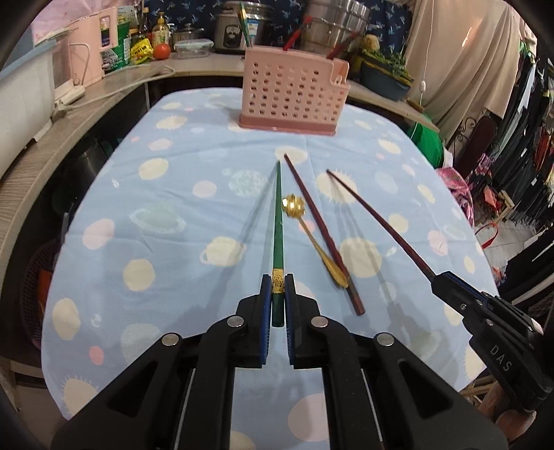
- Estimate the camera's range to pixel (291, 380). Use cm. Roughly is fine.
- 14cm
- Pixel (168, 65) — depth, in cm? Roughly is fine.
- 50cm
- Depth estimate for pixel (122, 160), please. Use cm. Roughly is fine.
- 25cm
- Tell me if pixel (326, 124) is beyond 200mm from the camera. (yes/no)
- yes
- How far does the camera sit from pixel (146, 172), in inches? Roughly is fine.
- 10in
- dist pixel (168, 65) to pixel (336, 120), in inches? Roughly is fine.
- 24in
